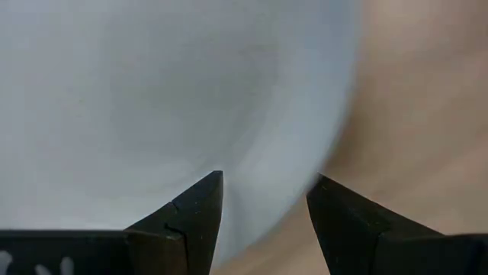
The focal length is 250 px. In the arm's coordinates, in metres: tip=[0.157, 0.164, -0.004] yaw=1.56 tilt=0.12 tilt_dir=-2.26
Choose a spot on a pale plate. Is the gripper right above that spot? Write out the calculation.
Pale plate: at (152, 99)
Where the gripper would land: (268, 173)
Offset right in the picture ≈ -0.053 m
Offset up in the picture ≈ 0.035 m
Picture right, in the arm's axes = (cos(yaw), sin(yaw)) = (cos(1.56), sin(1.56)) = (0.011, 1.000)
Picture up, in the arm's axes = (-sin(yaw), cos(yaw)) = (-1.000, 0.011)
Move = offset right × picture right + offset up × picture up = -0.053 × (0.011, 1.000) + 0.035 × (-1.000, 0.011) = (-0.036, -0.053) m
Goal = tip + move = (0.157, 0.164) + (-0.036, -0.053) = (0.121, 0.111) m
Distance to move = √((-0.036)² + (-0.053)²) = 0.064 m
Lined up (within 0.02 m)? 0.064 ≥ 0.02, so no
